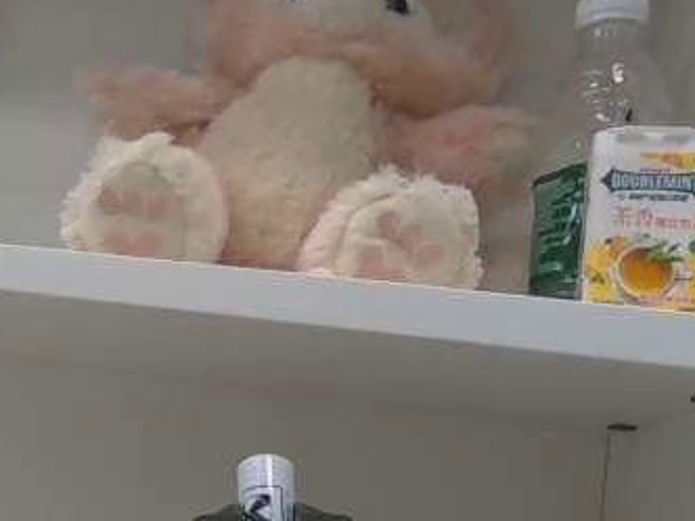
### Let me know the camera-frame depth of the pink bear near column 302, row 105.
Looks like 44 centimeters.

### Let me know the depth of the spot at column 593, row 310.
Looks like 27 centimeters.

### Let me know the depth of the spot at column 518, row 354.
Looks like 28 centimeters.

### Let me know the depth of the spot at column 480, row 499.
Looks like 49 centimeters.

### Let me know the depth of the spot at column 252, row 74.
Looks like 47 centimeters.

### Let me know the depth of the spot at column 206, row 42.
Looks like 50 centimeters.

